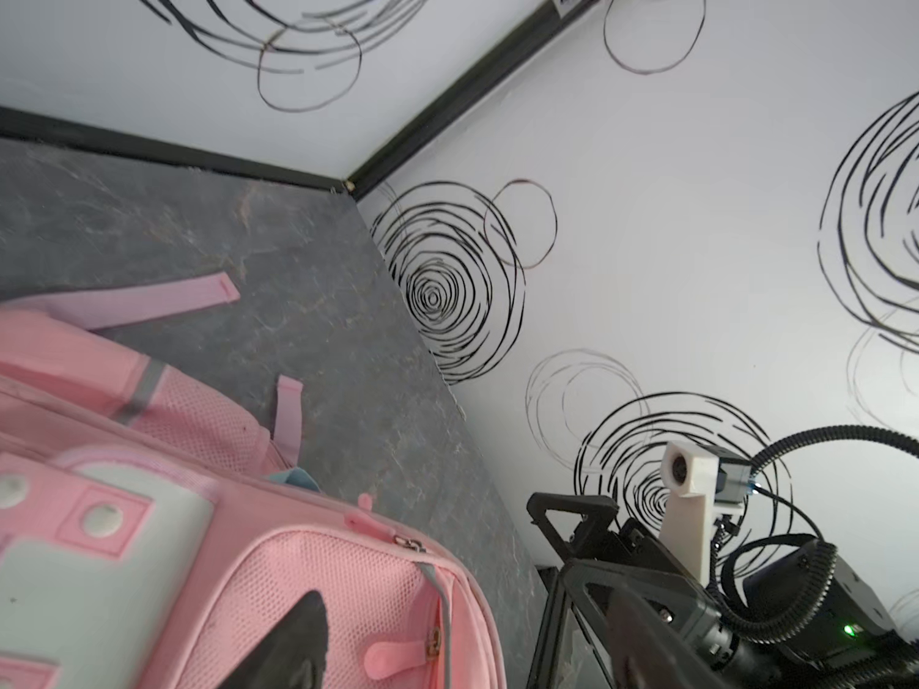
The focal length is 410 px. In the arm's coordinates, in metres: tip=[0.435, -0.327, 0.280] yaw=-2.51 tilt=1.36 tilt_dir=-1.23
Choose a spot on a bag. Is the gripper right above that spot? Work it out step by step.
Bag: at (102, 554)
Spot straight below the gripper: (140, 688)
Gap right in the image ~ -0.033 m
Gap up in the image ~ 0.041 m
Image right, in the arm's axes = (cos(yaw), sin(yaw)) = (cos(-2.51), sin(-2.51)) = (-0.807, -0.590)
Image up, in the arm's axes = (-sin(yaw), cos(yaw)) = (0.590, -0.807)
Move = gap right * image right + gap up * image up = -0.033 * (-0.807, -0.590) + 0.041 * (0.590, -0.807) = (0.051, -0.014) m
New position = tip + move = (0.435, -0.327) + (0.051, -0.014) = (0.486, -0.341) m
Length of the move = sqrt(0.051**2 + (-0.014)**2) = 0.053 m
Lined up (within 0.02 m)? 0.053 >= 0.02, so no
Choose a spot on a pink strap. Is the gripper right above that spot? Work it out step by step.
Pink strap: at (90, 309)
Spot straight below the gripper: (140, 688)
Gap right in the image ~ -0.092 m
Gap up in the image ~ 0.209 m
Image right, in the arm's axes = (cos(yaw), sin(yaw)) = (cos(-2.51), sin(-2.51)) = (-0.807, -0.590)
Image up, in the arm's axes = (-sin(yaw), cos(yaw)) = (0.590, -0.807)
Move = gap right * image right + gap up * image up = -0.092 * (-0.807, -0.590) + 0.209 * (0.590, -0.807) = (0.198, -0.114) m
New position = tip + move = (0.435, -0.327) + (0.198, -0.114) = (0.633, -0.441) m
Length of the move = sqrt(0.198**2 + (-0.114)**2) = 0.228 m
Lined up (within 0.02 m)? 0.228 >= 0.02, so no
